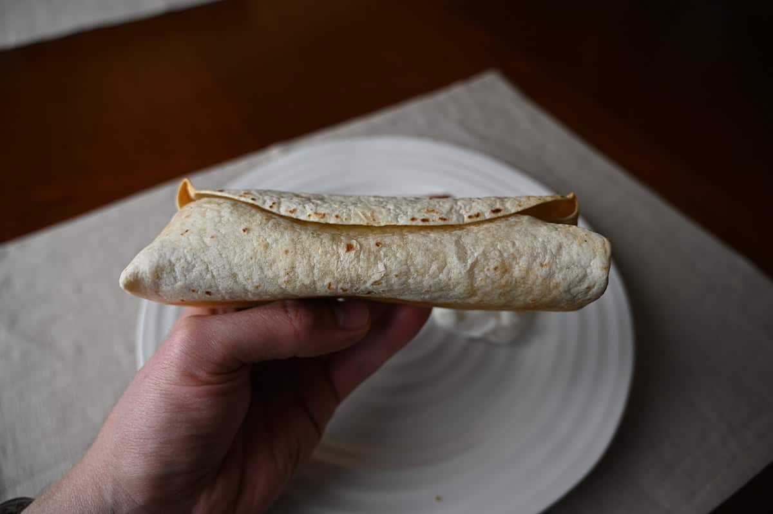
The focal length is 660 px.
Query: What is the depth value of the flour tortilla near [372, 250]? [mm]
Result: 225
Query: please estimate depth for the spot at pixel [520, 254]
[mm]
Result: 229
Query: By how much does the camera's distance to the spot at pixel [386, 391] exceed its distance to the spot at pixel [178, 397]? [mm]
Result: 80
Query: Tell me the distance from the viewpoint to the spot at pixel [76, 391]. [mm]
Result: 323
